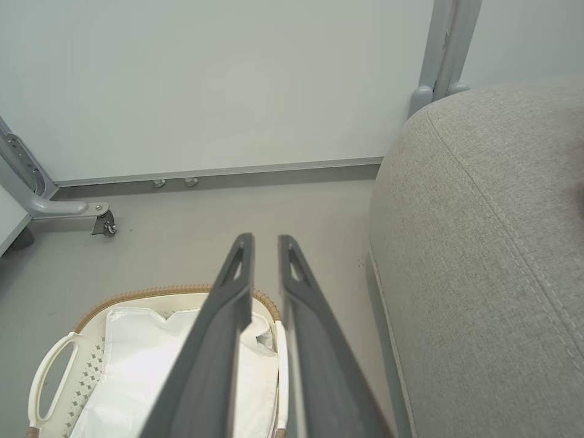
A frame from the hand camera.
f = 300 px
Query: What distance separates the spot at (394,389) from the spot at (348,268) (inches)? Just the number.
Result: 9.6
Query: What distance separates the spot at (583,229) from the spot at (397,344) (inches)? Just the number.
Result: 8.6
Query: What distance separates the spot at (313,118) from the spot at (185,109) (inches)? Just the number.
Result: 11.6
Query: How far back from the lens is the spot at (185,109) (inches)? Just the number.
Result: 27.2
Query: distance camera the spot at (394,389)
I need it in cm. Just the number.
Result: 46.0
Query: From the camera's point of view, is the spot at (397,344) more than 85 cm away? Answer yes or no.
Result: No.
